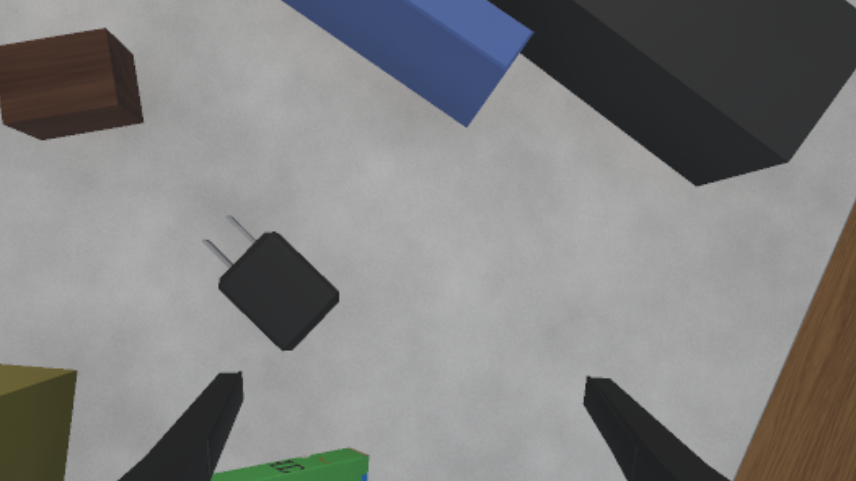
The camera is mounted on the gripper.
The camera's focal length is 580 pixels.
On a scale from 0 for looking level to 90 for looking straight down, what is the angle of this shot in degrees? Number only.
83
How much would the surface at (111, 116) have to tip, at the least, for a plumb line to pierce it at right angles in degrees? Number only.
90
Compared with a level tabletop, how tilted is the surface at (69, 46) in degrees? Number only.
0
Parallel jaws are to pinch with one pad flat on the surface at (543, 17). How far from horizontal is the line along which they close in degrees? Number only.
0
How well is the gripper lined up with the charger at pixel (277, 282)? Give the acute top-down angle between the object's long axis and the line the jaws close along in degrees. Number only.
43
